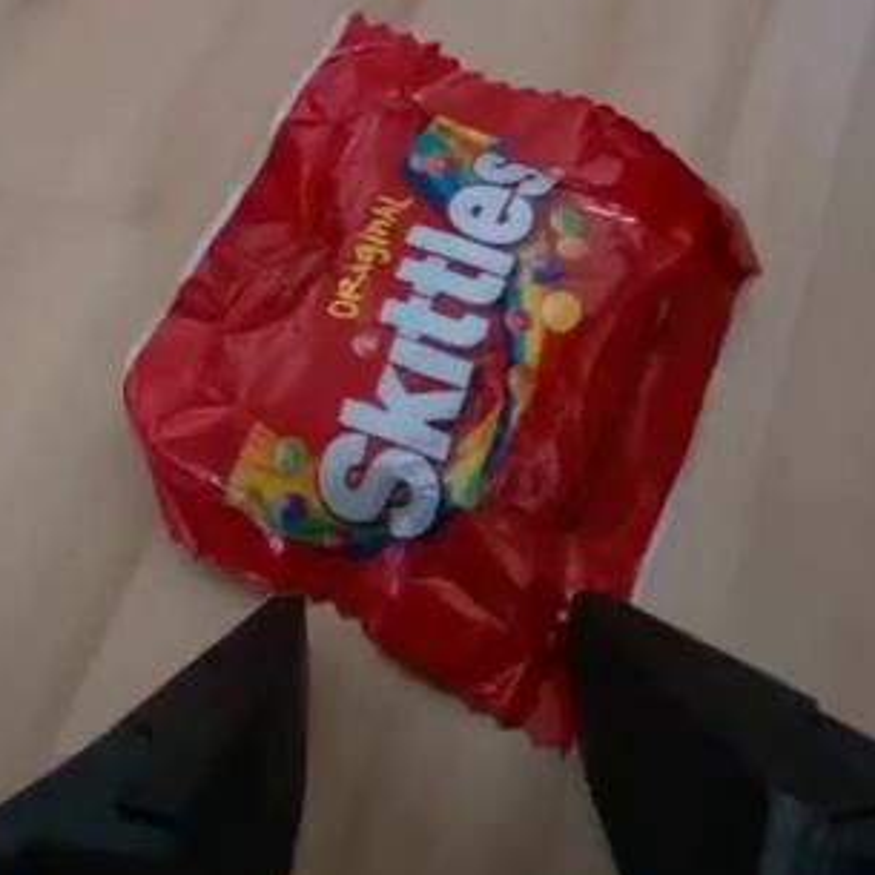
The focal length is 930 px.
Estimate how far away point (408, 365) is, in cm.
10.8
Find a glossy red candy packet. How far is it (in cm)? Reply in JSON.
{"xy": [428, 354], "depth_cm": 10.9}
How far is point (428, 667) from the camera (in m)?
0.104
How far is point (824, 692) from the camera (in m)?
0.101
